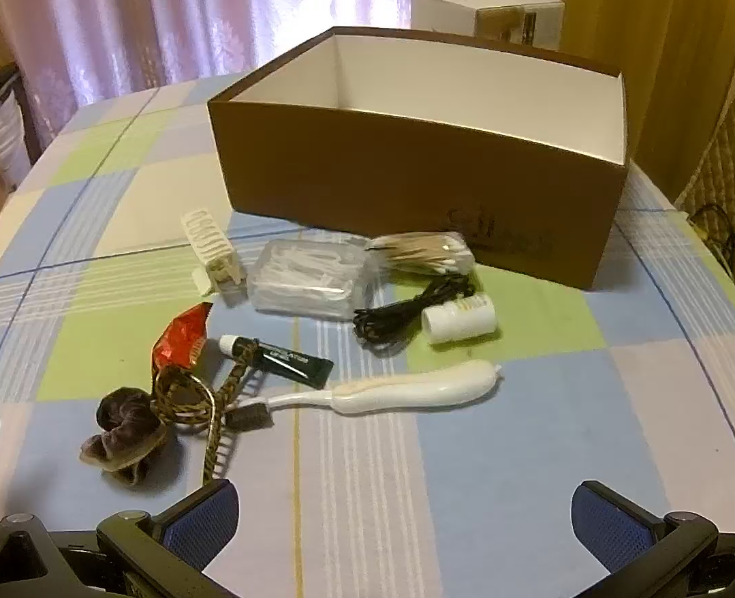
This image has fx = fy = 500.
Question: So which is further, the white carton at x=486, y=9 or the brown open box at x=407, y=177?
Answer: white carton

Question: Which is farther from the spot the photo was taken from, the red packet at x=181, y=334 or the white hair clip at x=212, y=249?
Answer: white hair clip

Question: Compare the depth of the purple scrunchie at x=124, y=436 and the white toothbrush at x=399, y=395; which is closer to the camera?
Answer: purple scrunchie

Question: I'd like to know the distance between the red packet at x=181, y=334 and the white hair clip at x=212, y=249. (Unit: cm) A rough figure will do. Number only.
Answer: 8

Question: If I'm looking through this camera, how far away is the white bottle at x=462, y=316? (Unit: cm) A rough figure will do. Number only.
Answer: 34

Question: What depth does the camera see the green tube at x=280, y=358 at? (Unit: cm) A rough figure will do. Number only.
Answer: 34

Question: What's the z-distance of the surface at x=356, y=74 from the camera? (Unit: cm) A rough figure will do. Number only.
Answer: 59

